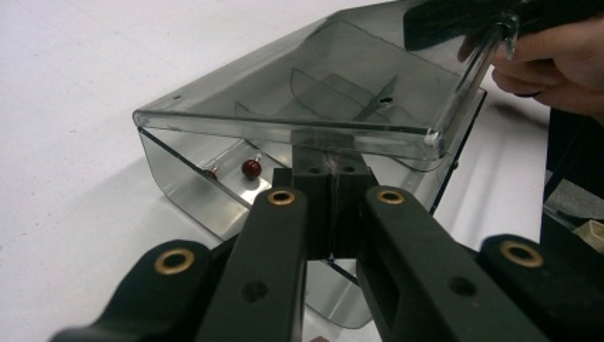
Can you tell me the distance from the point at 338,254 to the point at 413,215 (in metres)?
0.026

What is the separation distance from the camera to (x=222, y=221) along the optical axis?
0.136m

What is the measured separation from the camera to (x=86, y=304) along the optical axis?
0.121 meters

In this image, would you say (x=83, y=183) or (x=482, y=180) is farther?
(x=482, y=180)

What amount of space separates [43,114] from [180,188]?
11.2 centimetres

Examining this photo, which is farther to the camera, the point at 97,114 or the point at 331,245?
the point at 97,114

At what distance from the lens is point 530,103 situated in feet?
1.053

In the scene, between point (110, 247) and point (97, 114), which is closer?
point (110, 247)

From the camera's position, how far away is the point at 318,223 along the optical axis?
87mm

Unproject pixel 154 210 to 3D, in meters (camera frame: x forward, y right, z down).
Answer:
(0.154, -0.073, 0.020)

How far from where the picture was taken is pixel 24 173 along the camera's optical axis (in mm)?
153

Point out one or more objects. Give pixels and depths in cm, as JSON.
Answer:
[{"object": "small dark red bead", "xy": [251, 168], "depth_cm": 17.1}]

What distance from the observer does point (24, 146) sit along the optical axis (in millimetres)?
163

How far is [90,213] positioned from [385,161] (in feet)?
0.565

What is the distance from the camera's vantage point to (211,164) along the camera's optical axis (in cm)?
17.9

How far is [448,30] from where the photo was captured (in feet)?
0.661

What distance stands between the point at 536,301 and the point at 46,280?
162 millimetres

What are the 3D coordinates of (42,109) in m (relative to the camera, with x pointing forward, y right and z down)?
(0.183, -0.154, -0.037)
